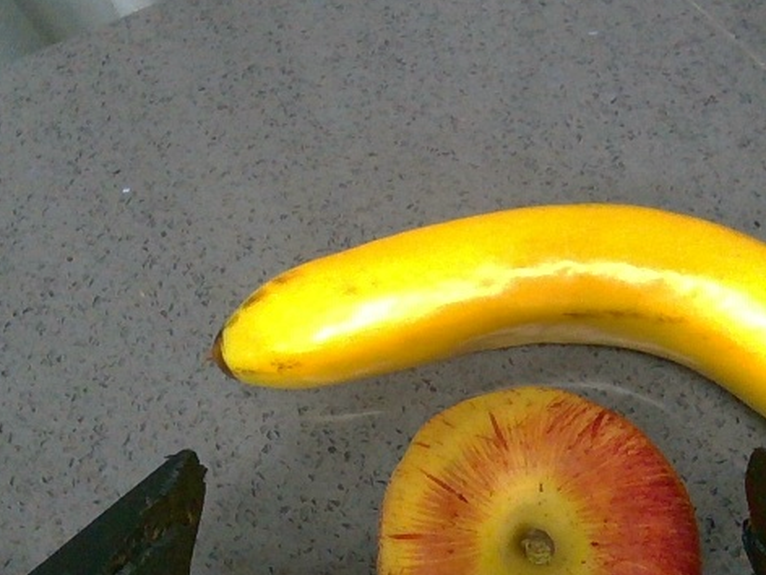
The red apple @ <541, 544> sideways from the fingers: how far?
Right by 0.7 inches
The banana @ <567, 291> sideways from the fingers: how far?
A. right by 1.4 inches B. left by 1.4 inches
A
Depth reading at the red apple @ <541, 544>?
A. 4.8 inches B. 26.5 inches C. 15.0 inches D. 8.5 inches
A
